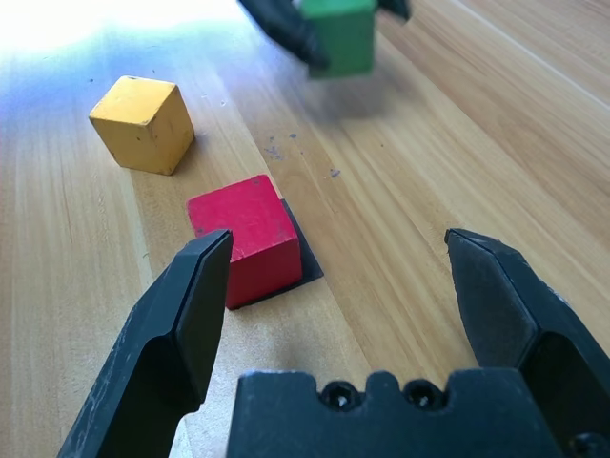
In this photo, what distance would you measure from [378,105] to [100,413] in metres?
0.25

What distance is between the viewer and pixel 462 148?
0.759 ft

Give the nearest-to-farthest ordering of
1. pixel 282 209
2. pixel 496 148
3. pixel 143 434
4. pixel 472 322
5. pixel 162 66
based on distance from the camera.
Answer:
pixel 143 434
pixel 472 322
pixel 282 209
pixel 496 148
pixel 162 66

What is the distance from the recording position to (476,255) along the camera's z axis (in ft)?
0.33

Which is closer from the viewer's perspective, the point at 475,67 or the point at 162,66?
the point at 475,67

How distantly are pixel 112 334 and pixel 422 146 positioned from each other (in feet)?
0.67

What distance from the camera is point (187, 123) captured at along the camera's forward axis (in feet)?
0.79

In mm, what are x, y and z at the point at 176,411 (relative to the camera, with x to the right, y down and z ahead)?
(-29, 43, 88)

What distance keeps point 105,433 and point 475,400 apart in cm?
6.0

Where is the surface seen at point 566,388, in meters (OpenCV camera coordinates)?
(0.052, 0.031, 0.072)

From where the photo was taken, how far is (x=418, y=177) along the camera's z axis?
22.0 cm

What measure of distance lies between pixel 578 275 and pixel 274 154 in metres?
0.18

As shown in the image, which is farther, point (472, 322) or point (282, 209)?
point (282, 209)

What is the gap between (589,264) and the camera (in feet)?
0.59

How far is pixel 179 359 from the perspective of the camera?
8.1cm

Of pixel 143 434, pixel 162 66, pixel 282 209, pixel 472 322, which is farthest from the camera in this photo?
pixel 162 66

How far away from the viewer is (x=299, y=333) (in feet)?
0.56

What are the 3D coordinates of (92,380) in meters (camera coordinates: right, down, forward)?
(-0.090, 0.067, 0.162)

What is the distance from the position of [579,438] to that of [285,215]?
0.12 m

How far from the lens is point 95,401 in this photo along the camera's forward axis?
0.07 meters

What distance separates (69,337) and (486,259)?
0.594 ft

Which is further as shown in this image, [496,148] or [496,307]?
[496,148]

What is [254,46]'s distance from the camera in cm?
31.6
